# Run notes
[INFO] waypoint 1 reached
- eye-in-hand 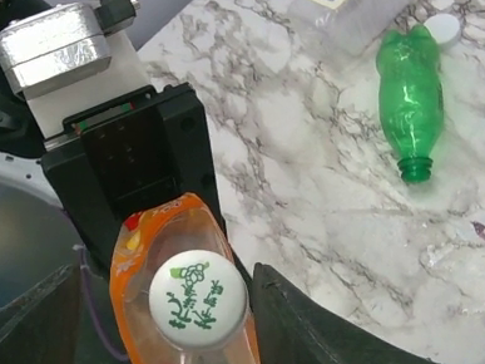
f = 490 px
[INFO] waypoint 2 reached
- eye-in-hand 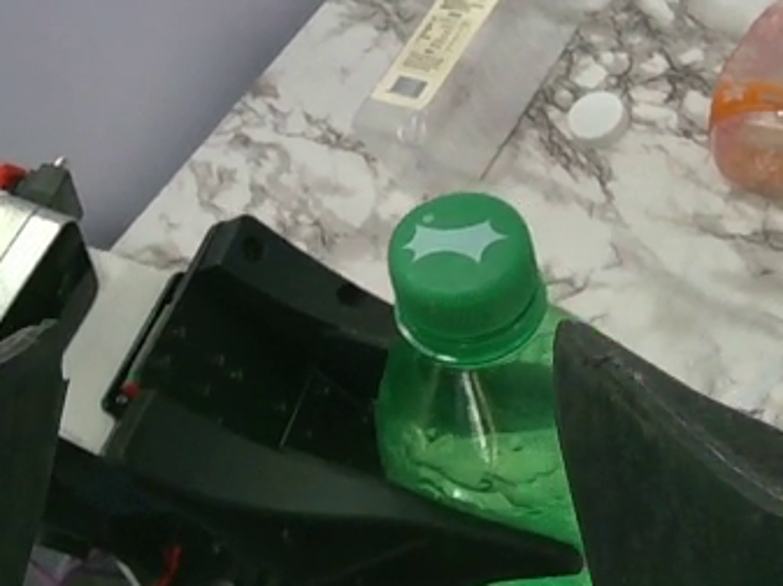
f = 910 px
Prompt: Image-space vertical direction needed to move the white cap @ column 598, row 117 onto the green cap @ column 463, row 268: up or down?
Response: Down.

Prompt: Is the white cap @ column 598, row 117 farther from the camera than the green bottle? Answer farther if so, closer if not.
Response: Farther.

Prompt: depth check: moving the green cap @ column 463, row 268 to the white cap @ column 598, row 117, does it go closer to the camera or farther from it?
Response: Farther.

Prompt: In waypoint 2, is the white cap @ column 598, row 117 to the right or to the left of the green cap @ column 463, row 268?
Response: Right.

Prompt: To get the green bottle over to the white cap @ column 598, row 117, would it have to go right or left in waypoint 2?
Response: Right.

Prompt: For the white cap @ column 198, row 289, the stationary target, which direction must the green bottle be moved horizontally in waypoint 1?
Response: Left.

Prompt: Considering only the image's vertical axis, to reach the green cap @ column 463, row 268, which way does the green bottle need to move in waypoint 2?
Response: Up.

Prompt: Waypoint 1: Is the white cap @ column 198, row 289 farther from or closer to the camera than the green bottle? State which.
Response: Closer.

